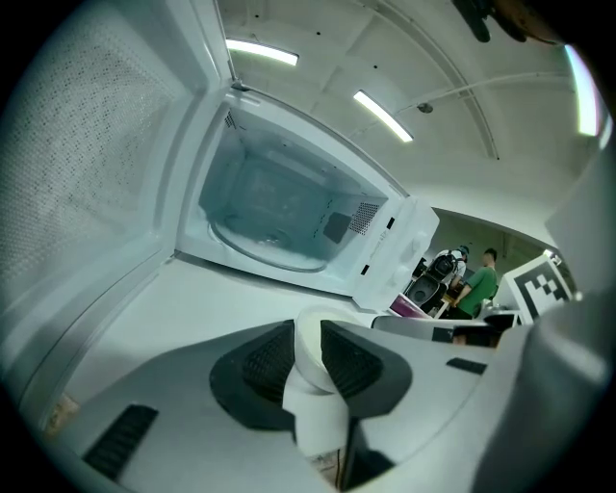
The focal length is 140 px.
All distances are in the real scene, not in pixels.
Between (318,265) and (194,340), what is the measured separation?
216 mm

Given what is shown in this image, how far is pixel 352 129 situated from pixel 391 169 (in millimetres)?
1530

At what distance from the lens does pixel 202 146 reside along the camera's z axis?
0.418 feet

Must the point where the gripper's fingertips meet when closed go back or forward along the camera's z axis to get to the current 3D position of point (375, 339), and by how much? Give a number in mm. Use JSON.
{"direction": "back", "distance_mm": 38}

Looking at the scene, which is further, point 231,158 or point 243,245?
point 231,158

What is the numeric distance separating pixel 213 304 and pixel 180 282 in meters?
0.054

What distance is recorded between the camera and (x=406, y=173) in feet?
9.694

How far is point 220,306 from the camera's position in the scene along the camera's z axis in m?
0.153

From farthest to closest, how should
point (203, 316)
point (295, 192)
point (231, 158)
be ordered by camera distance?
point (295, 192), point (231, 158), point (203, 316)

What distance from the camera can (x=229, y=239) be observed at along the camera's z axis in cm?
19.7

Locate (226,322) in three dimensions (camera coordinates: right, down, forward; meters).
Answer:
(-0.089, 0.083, 0.140)

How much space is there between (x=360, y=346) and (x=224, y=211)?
38.9cm

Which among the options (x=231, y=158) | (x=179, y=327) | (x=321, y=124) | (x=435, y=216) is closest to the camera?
(x=179, y=327)

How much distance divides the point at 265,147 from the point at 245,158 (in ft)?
0.310

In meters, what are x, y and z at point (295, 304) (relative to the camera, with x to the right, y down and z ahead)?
(-0.016, 0.091, 0.223)

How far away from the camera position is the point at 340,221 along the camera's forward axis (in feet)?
1.153

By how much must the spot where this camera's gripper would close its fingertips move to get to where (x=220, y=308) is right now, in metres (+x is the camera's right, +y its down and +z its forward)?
(-0.109, 0.019, 0.041)

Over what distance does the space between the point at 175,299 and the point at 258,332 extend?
0.402 feet

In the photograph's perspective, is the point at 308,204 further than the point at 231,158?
Yes

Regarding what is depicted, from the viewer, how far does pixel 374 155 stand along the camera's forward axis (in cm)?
372.2

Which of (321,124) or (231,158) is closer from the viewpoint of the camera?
(321,124)

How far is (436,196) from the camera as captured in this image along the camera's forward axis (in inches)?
87.84

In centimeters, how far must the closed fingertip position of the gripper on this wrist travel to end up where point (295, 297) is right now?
13.5

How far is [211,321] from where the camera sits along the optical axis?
130mm

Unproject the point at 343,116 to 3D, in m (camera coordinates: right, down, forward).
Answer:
(0.939, -3.333, 2.876)

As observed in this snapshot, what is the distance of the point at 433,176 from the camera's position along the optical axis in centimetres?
232.8

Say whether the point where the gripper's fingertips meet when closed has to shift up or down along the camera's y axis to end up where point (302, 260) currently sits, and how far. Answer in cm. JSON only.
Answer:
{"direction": "up", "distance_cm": 3.1}
